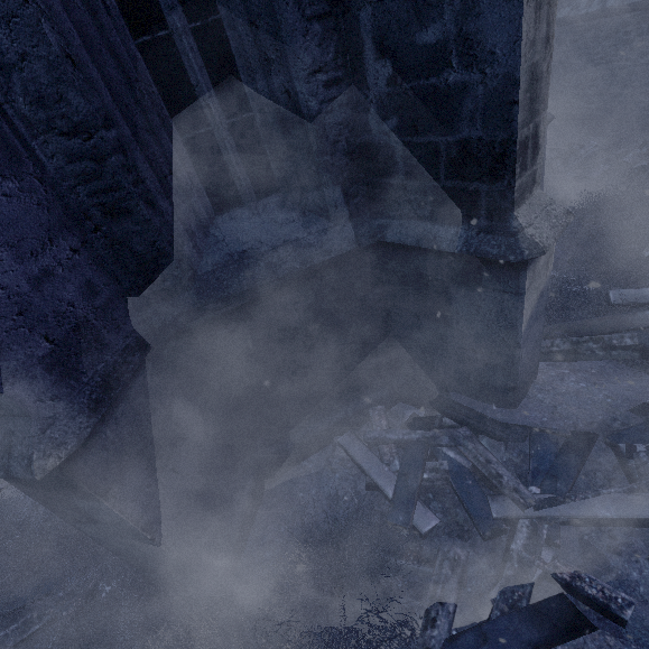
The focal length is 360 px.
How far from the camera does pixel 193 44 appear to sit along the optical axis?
2565mm

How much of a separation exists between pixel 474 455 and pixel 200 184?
3.63 metres

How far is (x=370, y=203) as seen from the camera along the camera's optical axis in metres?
3.28

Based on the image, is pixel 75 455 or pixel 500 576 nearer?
pixel 75 455

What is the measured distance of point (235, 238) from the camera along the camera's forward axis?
3146 millimetres

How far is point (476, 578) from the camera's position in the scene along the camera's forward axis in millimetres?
3018

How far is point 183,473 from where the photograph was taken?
10.3 feet

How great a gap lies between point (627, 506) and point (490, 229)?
2.59 metres

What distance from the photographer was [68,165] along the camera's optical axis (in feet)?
7.39

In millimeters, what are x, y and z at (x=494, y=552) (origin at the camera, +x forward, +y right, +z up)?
(3127, 1476, -1961)

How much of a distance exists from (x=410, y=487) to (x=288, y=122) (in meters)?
3.46

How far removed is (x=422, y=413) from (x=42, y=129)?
414 centimetres

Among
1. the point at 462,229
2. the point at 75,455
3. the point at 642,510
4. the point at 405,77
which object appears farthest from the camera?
the point at 642,510

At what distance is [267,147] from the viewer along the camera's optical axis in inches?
118

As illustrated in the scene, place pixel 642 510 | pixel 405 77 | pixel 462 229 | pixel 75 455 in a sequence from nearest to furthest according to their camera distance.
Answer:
pixel 75 455 < pixel 405 77 < pixel 462 229 < pixel 642 510

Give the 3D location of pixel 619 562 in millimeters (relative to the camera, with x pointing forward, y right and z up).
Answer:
(2851, 2343, -1882)

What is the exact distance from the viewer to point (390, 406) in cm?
457

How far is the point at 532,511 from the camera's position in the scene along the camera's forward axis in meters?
3.12

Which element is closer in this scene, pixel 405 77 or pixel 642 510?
pixel 405 77

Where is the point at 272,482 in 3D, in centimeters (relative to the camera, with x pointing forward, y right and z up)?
(426, -60, -184)

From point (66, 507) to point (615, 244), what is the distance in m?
7.36

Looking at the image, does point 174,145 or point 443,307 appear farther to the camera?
point 443,307

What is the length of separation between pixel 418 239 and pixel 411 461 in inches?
89.5
